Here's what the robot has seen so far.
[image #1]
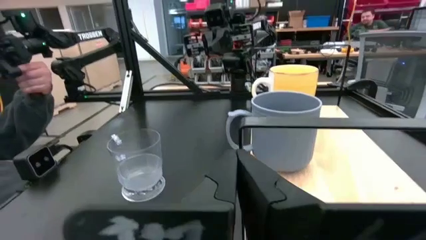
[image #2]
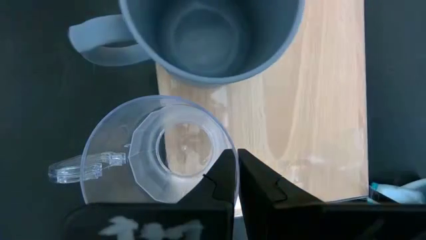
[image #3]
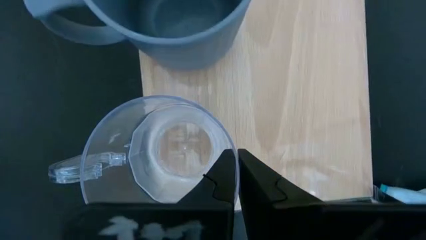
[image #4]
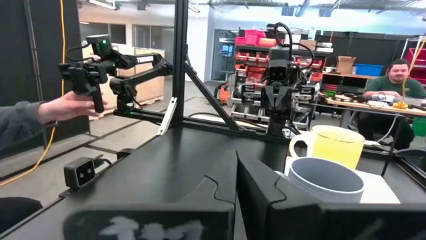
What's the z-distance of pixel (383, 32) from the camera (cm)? 421.0
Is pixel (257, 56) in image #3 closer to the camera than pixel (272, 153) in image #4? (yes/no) Yes
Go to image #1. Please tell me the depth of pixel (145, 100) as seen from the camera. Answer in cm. 77.4
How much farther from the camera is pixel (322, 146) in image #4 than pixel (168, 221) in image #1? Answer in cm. 33.3
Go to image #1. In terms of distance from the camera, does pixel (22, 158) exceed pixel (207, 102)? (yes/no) No
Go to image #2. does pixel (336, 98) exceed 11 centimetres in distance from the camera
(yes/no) Yes
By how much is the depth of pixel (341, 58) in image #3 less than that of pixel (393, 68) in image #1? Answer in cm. 131.3
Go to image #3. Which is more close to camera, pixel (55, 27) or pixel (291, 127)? pixel (55, 27)
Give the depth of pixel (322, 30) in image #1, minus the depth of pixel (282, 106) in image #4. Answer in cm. 362.2
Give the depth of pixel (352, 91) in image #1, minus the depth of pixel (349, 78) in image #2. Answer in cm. 49.9
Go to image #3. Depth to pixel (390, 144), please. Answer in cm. 23.3
